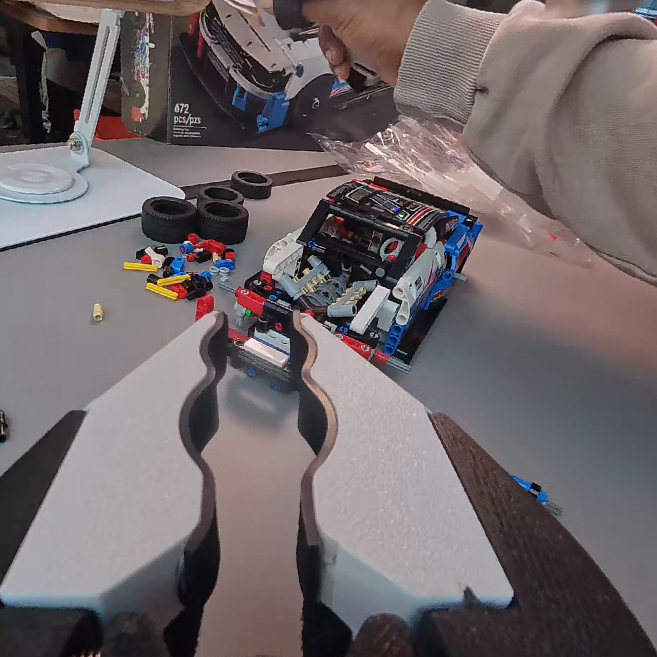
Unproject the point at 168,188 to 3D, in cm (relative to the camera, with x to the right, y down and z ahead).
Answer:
(-15.6, -13.2, 46.4)

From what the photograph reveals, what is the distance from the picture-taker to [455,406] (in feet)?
1.00

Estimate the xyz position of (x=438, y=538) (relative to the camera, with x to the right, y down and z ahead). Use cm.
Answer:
(1.5, 3.1, 7.2)

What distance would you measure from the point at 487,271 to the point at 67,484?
459 millimetres

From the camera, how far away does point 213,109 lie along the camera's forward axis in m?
0.59

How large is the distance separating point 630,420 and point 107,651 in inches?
14.08

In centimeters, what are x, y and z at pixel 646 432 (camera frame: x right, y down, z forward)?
(19.1, 6.6, 33.1)

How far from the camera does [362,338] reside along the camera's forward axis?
0.29 metres

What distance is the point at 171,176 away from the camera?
0.50 m

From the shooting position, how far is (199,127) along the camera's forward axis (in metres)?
0.59

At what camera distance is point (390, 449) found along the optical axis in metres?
0.09

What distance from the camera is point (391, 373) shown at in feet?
1.03

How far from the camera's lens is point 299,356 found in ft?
0.41

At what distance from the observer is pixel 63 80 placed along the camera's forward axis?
2.00 m
